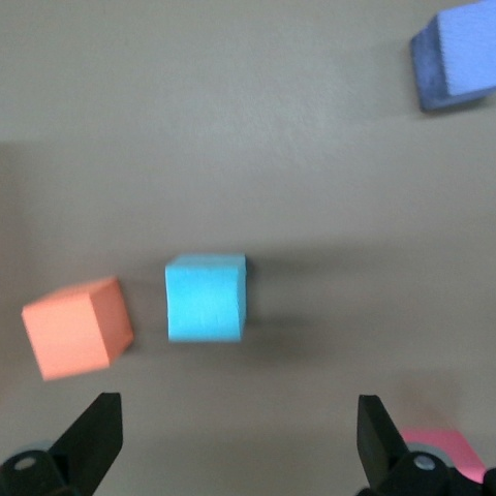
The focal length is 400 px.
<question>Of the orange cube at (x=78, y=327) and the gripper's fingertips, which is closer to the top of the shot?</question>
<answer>The orange cube at (x=78, y=327)</answer>
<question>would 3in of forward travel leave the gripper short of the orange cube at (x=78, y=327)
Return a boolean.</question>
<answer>True</answer>
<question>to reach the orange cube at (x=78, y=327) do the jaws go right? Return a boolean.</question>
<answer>False</answer>
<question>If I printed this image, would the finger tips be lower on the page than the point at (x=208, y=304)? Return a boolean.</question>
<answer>True</answer>
